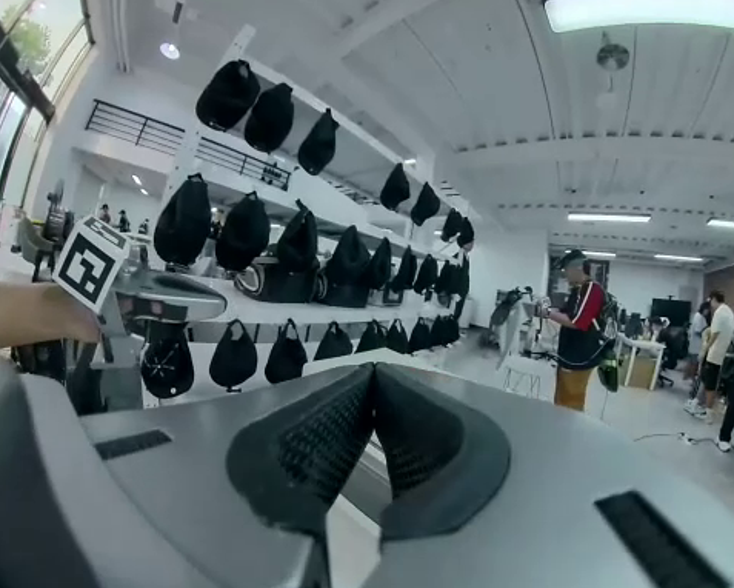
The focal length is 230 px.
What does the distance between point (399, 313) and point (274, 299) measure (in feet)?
2.42

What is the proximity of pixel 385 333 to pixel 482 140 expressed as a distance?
8.041 ft

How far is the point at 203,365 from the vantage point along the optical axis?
0.95 metres

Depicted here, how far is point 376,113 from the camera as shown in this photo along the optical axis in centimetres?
171.0

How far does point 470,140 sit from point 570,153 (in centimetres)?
112.8

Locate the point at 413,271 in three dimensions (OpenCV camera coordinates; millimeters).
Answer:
(266, -125, 1323)

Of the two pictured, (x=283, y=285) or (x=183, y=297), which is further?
(x=283, y=285)

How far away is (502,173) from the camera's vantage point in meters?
2.65

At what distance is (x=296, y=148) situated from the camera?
3.902 feet

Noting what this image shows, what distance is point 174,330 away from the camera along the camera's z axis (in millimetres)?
252

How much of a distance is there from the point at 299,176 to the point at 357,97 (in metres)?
6.09

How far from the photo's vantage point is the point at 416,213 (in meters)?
1.33

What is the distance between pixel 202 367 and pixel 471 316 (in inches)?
207.18

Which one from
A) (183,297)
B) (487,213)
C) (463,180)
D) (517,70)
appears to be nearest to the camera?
(183,297)

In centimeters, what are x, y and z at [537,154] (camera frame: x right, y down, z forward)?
(185.1, -143.7, 185.3)

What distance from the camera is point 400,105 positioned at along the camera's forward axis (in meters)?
1.74

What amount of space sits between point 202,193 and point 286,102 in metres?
0.41

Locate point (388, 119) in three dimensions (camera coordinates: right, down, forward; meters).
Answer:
(0.189, -1.607, 1.777)

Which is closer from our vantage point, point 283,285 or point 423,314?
point 283,285

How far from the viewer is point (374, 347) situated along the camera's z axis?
1160mm

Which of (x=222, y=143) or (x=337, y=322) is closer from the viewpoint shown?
(x=337, y=322)

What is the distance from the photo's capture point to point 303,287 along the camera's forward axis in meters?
1.07

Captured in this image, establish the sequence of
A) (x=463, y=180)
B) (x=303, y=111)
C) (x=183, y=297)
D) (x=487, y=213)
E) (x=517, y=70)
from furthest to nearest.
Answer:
(x=487, y=213) → (x=463, y=180) → (x=517, y=70) → (x=303, y=111) → (x=183, y=297)
